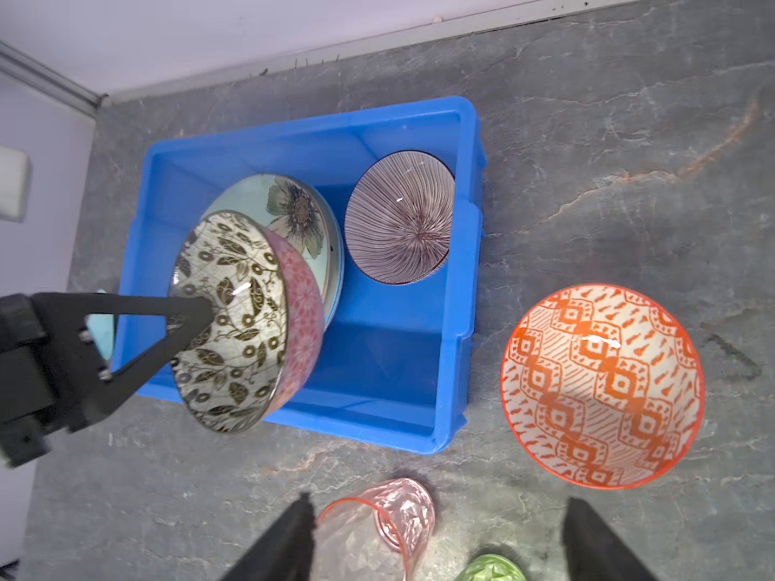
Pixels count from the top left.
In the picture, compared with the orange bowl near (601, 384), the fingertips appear lower.
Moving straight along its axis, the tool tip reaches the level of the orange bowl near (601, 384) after 15.4 centimetres.
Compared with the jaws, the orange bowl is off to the right.
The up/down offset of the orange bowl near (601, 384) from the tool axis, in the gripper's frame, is 7.8 centimetres down.
